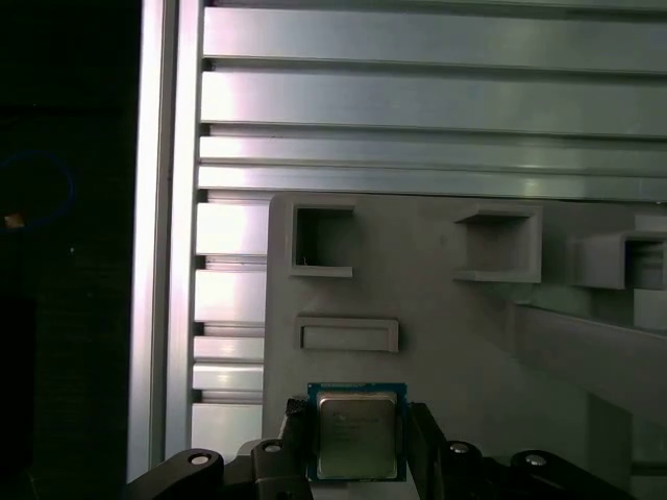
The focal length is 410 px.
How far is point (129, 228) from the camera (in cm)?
109.1
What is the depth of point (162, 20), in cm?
24.6
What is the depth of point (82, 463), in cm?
107.2
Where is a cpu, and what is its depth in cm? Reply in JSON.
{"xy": [356, 435], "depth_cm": 14.8}
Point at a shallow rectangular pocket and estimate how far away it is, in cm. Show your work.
Position in the image: (349, 333)
Opposite edges: (298, 332), (398, 336)
Size in pixels = sqrt((398 - 298)**2 + (336 - 332)**2) = 100 px
Actual size ~ 5.5 cm
Depth = focal length * actual size / size in pixels = 410 * 5.5 / 100 = 22.6 cm
